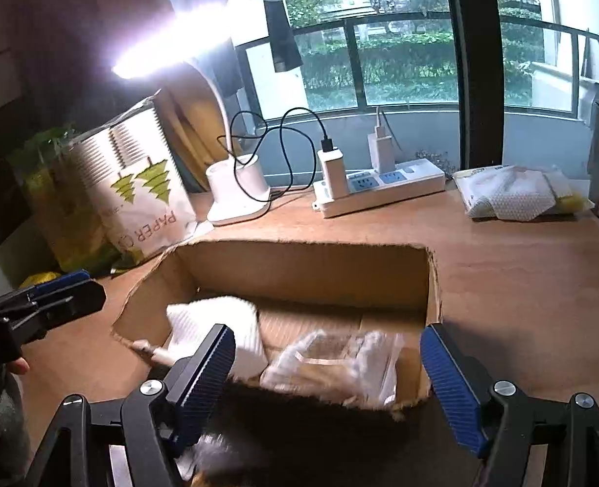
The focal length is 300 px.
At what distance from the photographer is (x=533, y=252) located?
0.259m

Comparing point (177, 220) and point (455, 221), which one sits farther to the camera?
point (177, 220)

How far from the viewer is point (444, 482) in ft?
0.426

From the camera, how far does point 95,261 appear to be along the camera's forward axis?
431 mm

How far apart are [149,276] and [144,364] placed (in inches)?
3.72

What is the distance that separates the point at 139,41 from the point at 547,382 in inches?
26.10

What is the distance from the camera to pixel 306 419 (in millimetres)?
179

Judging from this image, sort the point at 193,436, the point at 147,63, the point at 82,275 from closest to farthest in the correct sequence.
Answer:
the point at 193,436, the point at 82,275, the point at 147,63

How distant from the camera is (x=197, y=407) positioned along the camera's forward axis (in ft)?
0.259

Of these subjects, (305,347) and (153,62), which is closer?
(305,347)

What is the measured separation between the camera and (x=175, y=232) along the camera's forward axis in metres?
0.440

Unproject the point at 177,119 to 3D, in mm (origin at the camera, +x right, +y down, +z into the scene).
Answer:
(-216, -215, 466)

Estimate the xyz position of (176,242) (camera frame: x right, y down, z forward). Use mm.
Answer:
(-195, -3, 449)

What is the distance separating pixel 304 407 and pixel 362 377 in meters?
0.039

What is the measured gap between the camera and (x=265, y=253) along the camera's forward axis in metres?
0.278

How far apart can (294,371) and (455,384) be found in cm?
12.3

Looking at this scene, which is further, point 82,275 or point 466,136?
point 466,136

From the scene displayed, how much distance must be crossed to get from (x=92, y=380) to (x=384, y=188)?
1.470 ft

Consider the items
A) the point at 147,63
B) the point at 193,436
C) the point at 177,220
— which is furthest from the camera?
the point at 177,220

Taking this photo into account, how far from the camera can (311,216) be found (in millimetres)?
431

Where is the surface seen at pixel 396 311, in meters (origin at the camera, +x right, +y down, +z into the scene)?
(0.085, 0.061, 0.253)

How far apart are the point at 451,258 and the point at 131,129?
0.436 meters

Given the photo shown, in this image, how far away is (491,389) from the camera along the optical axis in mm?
65
